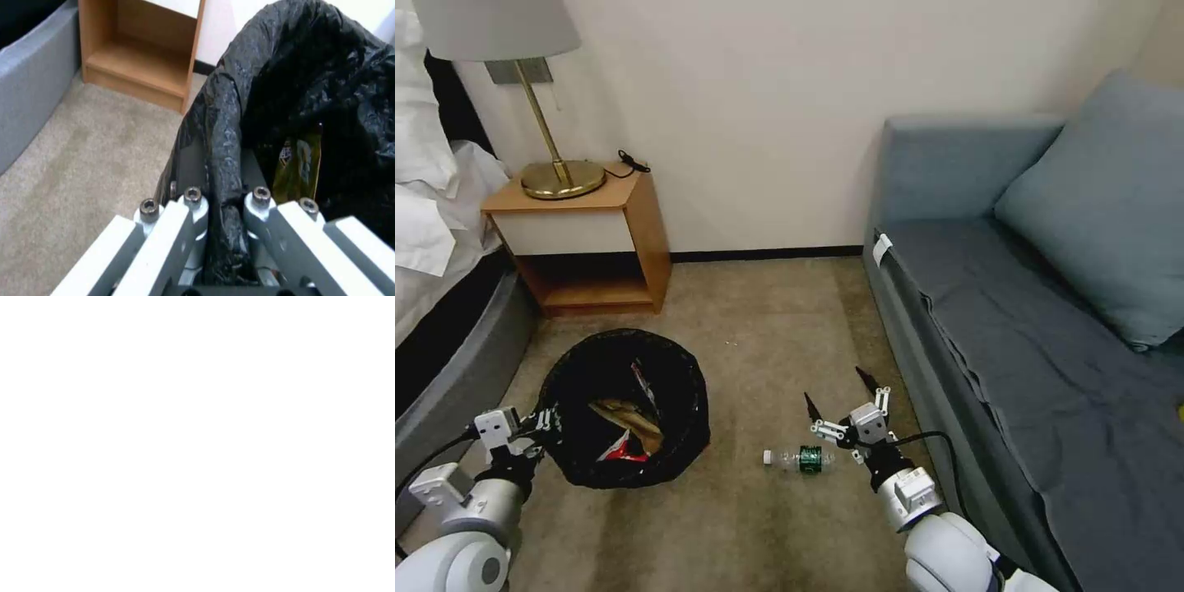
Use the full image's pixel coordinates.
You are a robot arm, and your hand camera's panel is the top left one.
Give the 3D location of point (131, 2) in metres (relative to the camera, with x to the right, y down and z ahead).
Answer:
(-0.294, -0.487, 0.951)

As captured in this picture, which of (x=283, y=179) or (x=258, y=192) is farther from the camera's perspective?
(x=283, y=179)

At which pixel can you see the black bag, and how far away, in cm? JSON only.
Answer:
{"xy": [318, 65], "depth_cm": 17.4}

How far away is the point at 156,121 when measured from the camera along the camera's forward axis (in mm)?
778

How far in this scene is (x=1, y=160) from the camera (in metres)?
0.494

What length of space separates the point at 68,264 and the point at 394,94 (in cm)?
53.2

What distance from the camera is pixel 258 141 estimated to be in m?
0.216

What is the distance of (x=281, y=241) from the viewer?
7.9 centimetres

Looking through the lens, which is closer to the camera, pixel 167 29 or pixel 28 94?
pixel 28 94

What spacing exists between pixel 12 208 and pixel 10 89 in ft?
0.662

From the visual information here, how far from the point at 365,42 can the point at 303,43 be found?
0.049 meters

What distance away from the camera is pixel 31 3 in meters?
0.563

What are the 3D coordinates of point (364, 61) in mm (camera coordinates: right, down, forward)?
(128, -50, 167)

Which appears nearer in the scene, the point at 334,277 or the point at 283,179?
the point at 334,277

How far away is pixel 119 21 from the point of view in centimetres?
99.1

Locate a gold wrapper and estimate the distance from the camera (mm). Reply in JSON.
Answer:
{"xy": [298, 162], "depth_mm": 213}

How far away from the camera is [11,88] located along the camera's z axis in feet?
1.585

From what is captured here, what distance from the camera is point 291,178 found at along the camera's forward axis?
219mm

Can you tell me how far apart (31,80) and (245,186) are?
0.643 m
